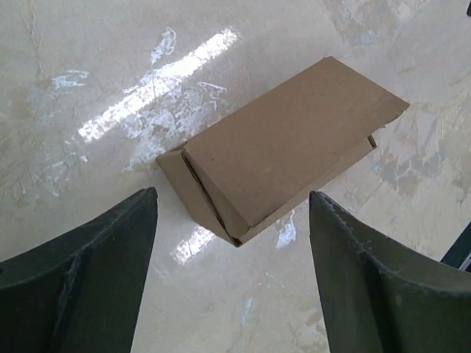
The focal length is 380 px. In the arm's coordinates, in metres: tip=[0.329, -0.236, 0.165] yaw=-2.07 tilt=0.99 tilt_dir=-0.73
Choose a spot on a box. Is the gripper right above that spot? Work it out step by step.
Box: at (238, 175)
Where the gripper would land: (205, 192)
Offset right in the picture: about 0.012 m
Offset up in the picture: about 0.009 m
Picture right, in the arm's axes = (cos(yaw), sin(yaw)) = (cos(-2.07), sin(-2.07)) = (-0.479, -0.878)
Picture up, in the arm's axes = (-sin(yaw), cos(yaw)) = (0.878, -0.479)
Move = offset right * picture right + offset up * picture up = 0.012 * (-0.479, -0.878) + 0.009 * (0.878, -0.479) = (0.002, -0.015) m
New position = tip + move = (0.329, -0.236) + (0.002, -0.015) = (0.331, -0.251) m
Length of the move = sqrt(0.002^2 + (-0.015)^2) = 0.015 m
Lined up (within 0.02 m)? 0.015 < 0.02, so yes
